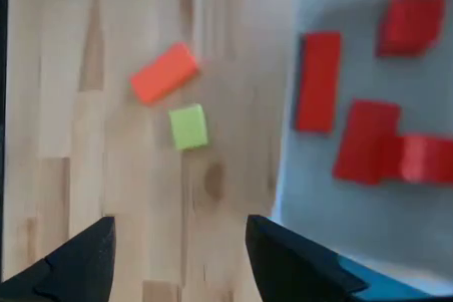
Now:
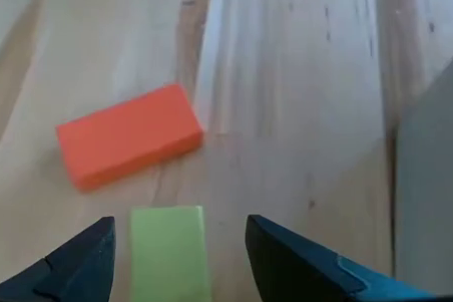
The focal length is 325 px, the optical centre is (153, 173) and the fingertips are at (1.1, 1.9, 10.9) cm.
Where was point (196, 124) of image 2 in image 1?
[194, 64]
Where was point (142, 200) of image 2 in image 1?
[175, 105]
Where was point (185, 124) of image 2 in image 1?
[188, 65]
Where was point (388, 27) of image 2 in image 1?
out of view
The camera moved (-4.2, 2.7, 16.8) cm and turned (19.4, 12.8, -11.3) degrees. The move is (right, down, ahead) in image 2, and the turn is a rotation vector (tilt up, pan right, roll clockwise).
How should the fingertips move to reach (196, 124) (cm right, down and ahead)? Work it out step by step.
Match in image 1: (194, 64)
Lens distortion: small
Corrected for the turn = (194, 64) rotated by (-19.4, -12.8, 11.3) degrees = (129, 180)
Shift in x = 129 - 196 = -67 px
Pixels from centre = 129 - 153 = -24 px
Depth = (focal length * move right - pixels from centre * move ahead) / shift = (325 * (-4.2) - (-24) * 16.8) / (-67) = (-1365 - (-403.2)) / (-67) = -961.8 / (-67) = 14.4 cm
Right of the camera = (x - centre x) * depth / focal length = (196 - 153) * 14.4 / 325 = 1.9 cm
Down from the camera = (y - centre y) * depth / focal length = (124 - 173) * 14.4 / 325 = -2.2 cm
From the fingertips = (right, down, depth) - fingertips = (1.9, -2.2, 14.4) - (1.1, 1.9, 10.9) = (0.8, -4.1, 3.5) cm
Between the fingers? no
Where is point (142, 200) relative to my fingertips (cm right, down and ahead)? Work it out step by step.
Match in image 1: (175, 105)
Lens distortion: small
Corrected for the turn = (175, 105) rotated by (-19.4, -12.8, 11.3) degrees = (104, 214)
Shift in x = 104 - 142 = -38 px
Pixels from centre = 104 - 153 = -49 px
Depth = (focal length * move right - pixels from centre * move ahead) / shift = (325 * (-4.2) - (-49) * 16.8) / (-38) = (-1365 - (-823.2)) / (-38) = -541.8 / (-38) = 14.3 cm
Right of the camera = (x - centre x) * depth / focal length = (142 - 153) * 14.3 / 325 = -0.5 cm
Down from the camera = (y - centre y) * depth / focal length = (200 - 173) * 14.3 / 325 = 1.2 cm
From the fingertips = (right, down, depth) - fingertips = (-0.5, 1.2, 14.3) - (1.1, 1.9, 10.9) = (-1.6, -0.7, 3.4) cm
Between the fingers? no
